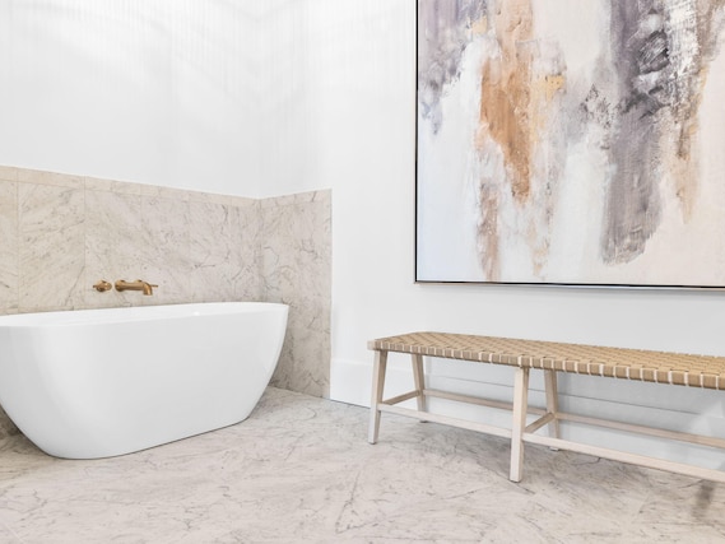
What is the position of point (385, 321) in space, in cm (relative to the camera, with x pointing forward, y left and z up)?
(269, -11, -25)

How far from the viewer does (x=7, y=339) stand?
178 centimetres

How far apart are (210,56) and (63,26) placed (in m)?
0.81

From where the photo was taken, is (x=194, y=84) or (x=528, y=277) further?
(x=194, y=84)

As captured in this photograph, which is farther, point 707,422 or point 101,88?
point 101,88

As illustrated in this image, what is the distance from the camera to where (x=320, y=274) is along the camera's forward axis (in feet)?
9.70

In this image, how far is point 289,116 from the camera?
3164 millimetres

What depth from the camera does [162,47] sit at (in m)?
2.89

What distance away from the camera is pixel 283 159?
126 inches

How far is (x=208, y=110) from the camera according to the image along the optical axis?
3.11 meters

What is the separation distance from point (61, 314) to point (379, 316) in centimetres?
144

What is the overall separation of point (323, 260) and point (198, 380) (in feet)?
3.28

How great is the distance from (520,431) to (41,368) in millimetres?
1587

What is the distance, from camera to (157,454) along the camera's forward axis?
2.06 meters

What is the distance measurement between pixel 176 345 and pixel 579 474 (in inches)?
60.8

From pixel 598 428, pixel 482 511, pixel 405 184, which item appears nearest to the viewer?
pixel 482 511

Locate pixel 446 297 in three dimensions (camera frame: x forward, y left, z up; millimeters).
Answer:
(2460, -383, -116)

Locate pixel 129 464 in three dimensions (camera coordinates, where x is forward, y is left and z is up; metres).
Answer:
(1.95, 0.84, -0.69)

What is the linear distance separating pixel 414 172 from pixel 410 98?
1.21ft

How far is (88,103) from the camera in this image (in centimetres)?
258

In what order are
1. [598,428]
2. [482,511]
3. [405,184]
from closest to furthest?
1. [482,511]
2. [598,428]
3. [405,184]

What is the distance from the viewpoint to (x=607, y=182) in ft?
6.47
